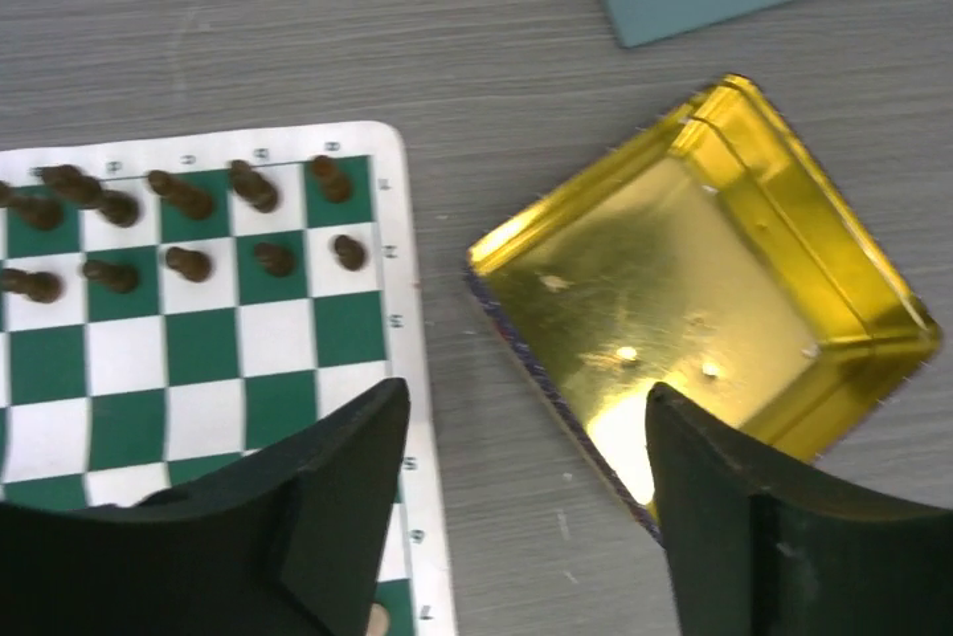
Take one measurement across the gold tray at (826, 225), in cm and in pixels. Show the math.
True span ≈ 17.4 cm
Edge pixels: (557, 413), (847, 204)
Span in the image = √((847 - 557)² + (413 - 204)²) = 357 px
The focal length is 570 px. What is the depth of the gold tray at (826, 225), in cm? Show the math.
Depth = focal length · true span / span in the image = 570 · 17.4 / 357 = 27.8 cm
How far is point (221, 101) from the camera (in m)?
0.305
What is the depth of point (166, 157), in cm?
29.8
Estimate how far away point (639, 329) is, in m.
0.307
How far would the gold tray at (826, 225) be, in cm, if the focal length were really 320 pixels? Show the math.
Depth = focal length · true span / span in the image = 320 · 17.4 / 357 = 15.6 cm
